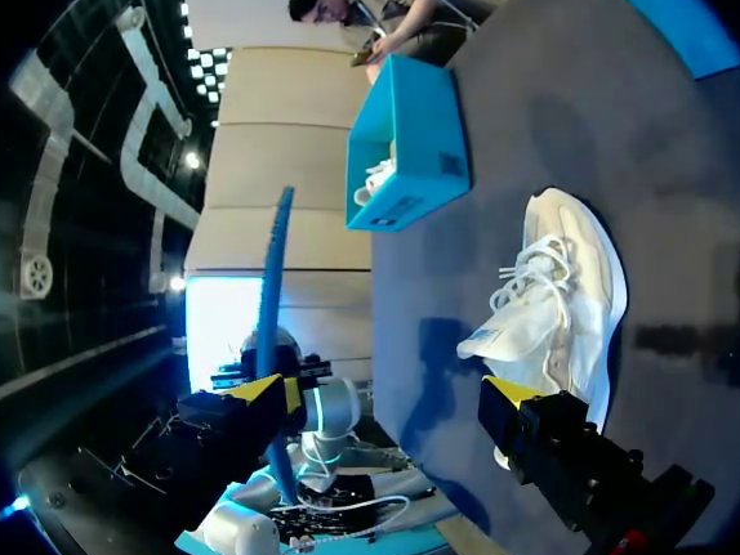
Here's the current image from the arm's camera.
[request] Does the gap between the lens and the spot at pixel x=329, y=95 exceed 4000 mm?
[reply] No
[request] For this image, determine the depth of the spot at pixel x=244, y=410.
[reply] 7.8 cm
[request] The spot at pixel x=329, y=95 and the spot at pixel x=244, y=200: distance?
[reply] 125.8 cm
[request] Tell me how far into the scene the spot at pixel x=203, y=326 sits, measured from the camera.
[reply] 161.0 cm
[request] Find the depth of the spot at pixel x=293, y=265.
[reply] 192.0 cm
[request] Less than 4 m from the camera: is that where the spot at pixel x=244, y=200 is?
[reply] Yes
